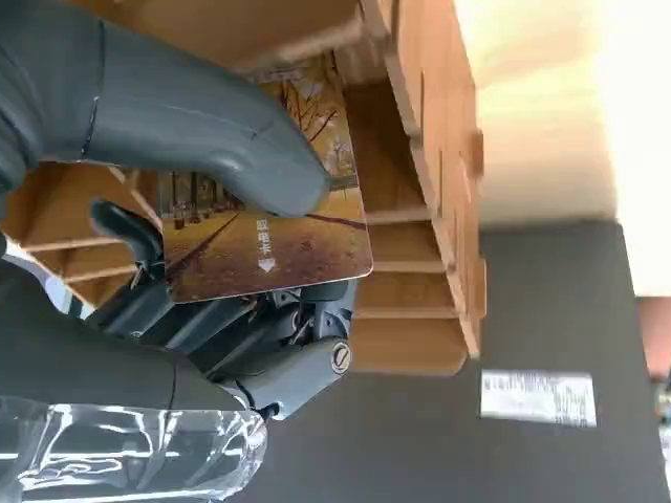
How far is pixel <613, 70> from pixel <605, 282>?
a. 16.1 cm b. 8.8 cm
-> a.
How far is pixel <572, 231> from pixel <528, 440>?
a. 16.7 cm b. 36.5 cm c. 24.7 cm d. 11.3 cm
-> a.
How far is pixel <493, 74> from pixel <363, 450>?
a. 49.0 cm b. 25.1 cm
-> b.
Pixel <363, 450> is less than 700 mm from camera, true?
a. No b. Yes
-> b.
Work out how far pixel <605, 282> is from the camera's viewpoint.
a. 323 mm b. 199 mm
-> a.
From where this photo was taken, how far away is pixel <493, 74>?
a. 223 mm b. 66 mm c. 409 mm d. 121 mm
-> a.
